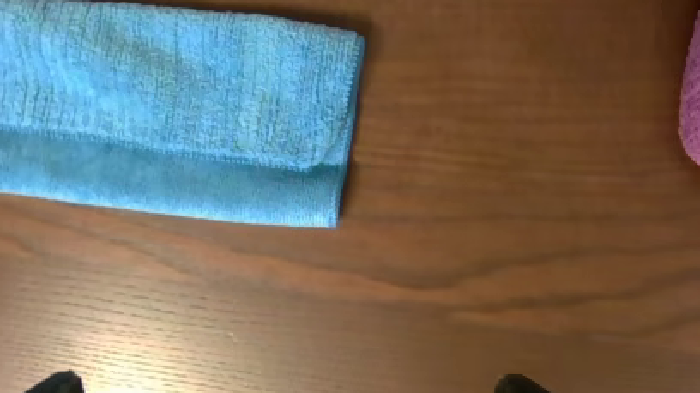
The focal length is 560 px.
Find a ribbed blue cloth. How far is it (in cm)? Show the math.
Location: (119, 105)
Edge pixels: (64, 199), (86, 3)
Size in the image = √((86 − 64)² + (199 − 3)²) = 197 px
Actual size ≈ 10.9 cm
Distance from the camera = focal length × actual size ÷ size in the image = 560 × 10.9 ÷ 197 = 31.0 cm
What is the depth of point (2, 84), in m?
0.316
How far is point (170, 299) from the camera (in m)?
0.327
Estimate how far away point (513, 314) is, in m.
0.303
